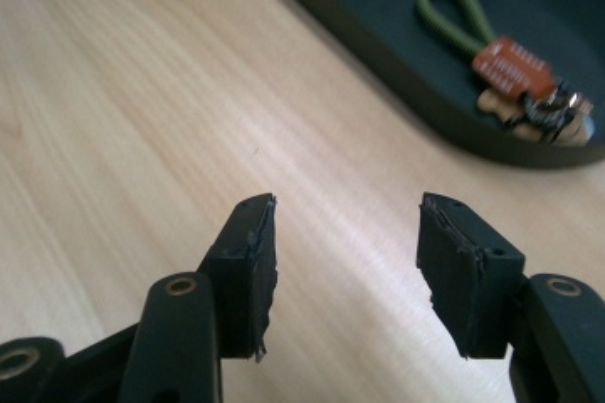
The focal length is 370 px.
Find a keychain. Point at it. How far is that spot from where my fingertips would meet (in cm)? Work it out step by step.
Where the fingertips would meet: pixel (345, 222), depth ≈ 11.2 cm
Keychain: pixel (541, 109), depth ≈ 18.5 cm
Forward = object depth - fingertip depth = 18.5 - 11.2 = 7.3 cm
Right of the fingertips ≈ 10.6 cm
Down from the fingertips ≈ -5.3 cm
Total distance = sqrt(forward^2 + right^2 + down^2) = sqrt(7.3^2 + 10.6^2 + (-5.3)^2) = 13.9 cm
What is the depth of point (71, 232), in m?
0.188
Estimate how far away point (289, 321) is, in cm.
16.7
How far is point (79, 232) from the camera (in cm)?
18.8
